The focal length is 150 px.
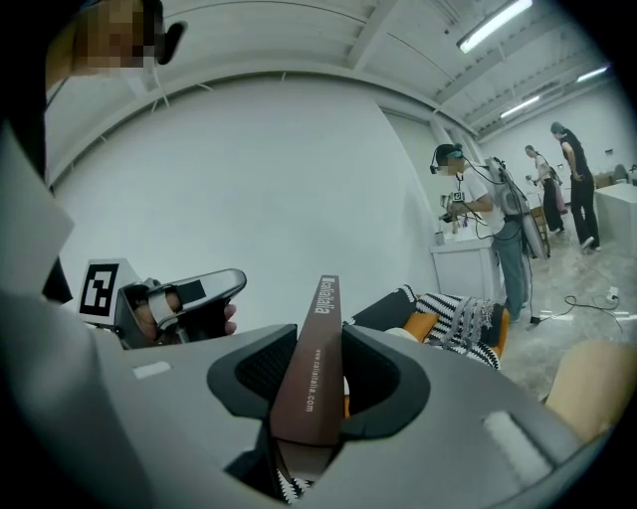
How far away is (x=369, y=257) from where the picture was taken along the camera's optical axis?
36.90 inches

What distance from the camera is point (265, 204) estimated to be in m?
0.777

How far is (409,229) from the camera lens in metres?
1.077

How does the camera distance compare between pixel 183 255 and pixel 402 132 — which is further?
pixel 402 132

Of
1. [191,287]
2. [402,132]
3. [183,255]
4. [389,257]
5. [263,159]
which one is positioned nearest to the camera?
[191,287]

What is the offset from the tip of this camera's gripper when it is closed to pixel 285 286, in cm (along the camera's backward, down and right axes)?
(-66.2, 14.2, -18.2)

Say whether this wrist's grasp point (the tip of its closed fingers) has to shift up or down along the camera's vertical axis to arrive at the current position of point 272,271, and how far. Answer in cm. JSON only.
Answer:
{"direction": "down", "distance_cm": 6.2}

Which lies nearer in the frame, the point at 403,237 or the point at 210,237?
the point at 210,237

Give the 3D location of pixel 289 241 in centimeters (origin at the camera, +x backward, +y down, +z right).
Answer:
(-79.8, -4.7, -17.2)

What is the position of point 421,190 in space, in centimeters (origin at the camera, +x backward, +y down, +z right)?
(-118.5, -54.4, 91.7)

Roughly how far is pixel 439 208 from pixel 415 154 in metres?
0.736

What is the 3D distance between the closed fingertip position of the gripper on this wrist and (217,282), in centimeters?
10.8

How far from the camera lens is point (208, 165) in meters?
0.693

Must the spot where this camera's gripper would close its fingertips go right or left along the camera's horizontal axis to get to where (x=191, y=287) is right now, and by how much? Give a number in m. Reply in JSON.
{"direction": "left", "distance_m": 0.123}

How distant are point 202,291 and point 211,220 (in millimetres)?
746

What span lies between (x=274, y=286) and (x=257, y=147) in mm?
836

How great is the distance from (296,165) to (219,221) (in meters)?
0.548

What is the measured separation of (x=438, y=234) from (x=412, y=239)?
28.1 cm

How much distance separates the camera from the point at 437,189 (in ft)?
5.236

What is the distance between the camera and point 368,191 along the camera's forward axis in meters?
0.990

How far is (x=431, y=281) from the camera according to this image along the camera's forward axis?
3.641 feet

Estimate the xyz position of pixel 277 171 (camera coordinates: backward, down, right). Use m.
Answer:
(-0.812, -0.460, -0.258)

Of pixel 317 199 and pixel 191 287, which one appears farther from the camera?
pixel 317 199

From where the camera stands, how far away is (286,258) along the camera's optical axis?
0.784 metres

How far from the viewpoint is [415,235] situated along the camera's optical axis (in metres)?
1.092

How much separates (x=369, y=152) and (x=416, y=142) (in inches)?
49.49

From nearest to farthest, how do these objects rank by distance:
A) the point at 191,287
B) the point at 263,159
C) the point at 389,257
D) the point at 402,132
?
the point at 191,287, the point at 263,159, the point at 389,257, the point at 402,132
